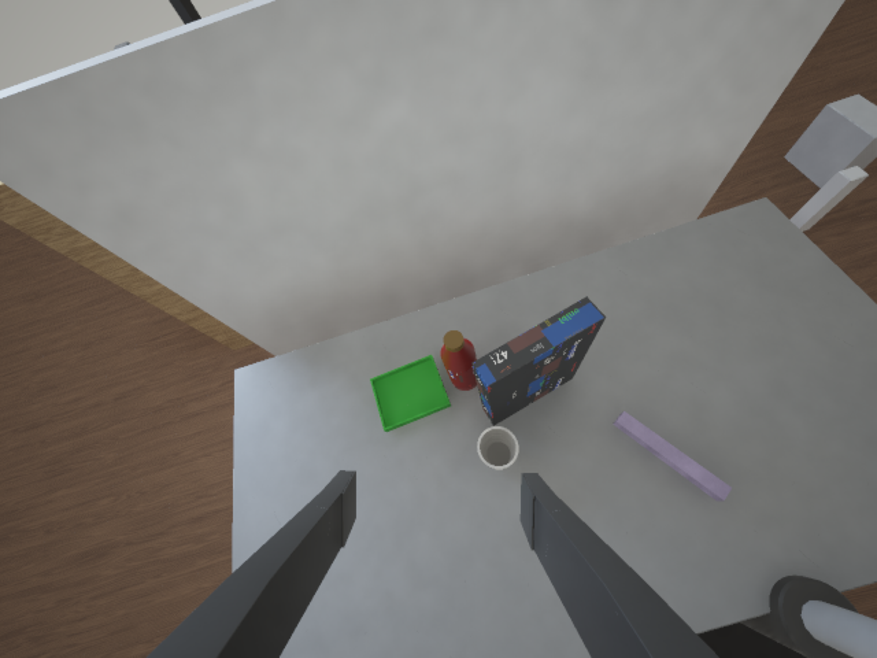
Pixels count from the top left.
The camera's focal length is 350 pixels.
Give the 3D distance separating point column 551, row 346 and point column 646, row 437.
11.0 inches

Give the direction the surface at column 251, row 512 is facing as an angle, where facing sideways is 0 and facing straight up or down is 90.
90°

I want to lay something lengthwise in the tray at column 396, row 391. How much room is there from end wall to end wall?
4.8 inches

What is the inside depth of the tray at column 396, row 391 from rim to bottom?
0.6 inches

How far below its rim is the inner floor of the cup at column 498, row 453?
3.4 inches

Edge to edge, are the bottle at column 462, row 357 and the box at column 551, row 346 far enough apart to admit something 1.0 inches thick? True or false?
true

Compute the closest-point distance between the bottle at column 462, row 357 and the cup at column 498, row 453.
3.6 inches

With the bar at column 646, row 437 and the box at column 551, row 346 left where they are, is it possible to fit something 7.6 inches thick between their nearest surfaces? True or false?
false

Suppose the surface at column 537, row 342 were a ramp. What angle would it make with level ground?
0°

